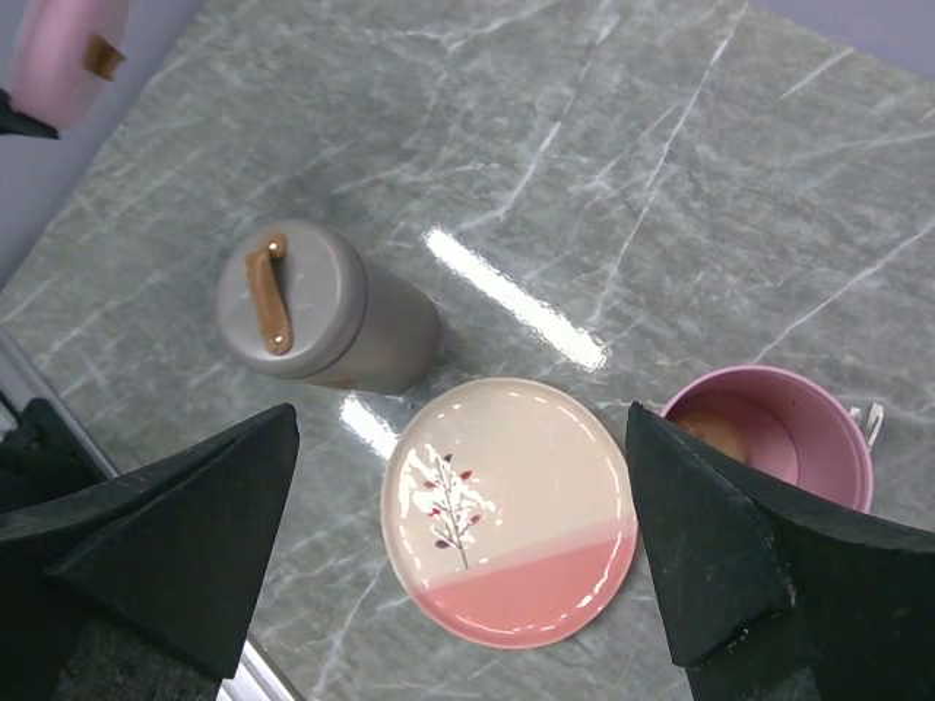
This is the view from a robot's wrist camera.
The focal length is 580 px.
In real life, the smooth grey canister at (310, 313) is about 181 mm long.
The brown strap at (268, 300) sits 361 mm from the camera.
The real-world width of the smooth grey canister at (310, 313) is close to 95 mm.
Between the smooth grey canister at (310, 313) and the pink shallow dish at (512, 517), the lens is nearest to the smooth grey canister.
Taking depth into account, the brown strap at (268, 300) and the smooth grey canister at (310, 313) are 28 mm apart.
